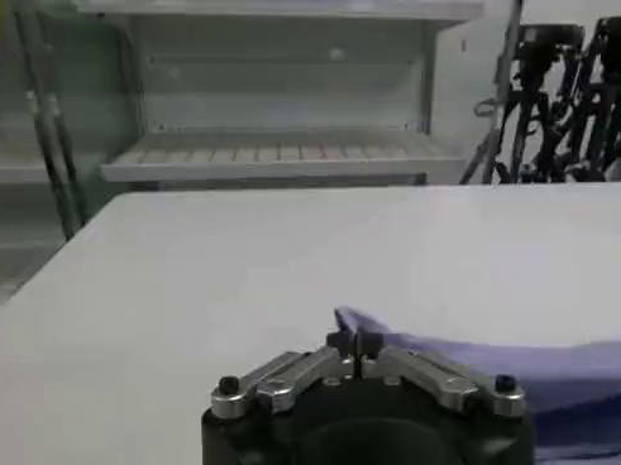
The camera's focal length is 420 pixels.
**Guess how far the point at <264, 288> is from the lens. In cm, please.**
~41.5cm

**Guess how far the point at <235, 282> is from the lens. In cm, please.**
~42.5cm

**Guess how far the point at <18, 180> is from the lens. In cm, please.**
~98.2cm

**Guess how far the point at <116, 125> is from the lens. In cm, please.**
~114.8cm

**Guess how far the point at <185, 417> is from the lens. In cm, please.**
~27.5cm

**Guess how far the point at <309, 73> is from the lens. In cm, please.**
~130.7cm

